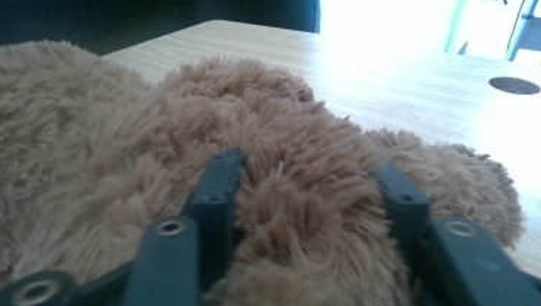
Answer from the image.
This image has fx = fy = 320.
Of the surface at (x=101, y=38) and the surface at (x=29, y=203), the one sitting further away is the surface at (x=101, y=38).
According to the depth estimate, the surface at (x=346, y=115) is 0.325 metres from the camera.
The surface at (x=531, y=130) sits 0.292 metres from the camera.
